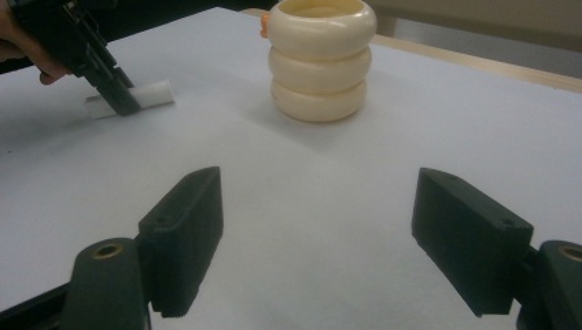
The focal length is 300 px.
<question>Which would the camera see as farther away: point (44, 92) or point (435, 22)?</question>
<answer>Point (435, 22)</answer>
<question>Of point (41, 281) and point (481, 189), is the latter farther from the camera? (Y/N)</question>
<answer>Y</answer>
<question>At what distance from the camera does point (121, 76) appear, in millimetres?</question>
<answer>319 mm</answer>
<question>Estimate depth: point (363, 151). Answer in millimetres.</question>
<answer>276 mm</answer>
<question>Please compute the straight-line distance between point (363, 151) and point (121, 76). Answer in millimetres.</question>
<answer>266 mm</answer>
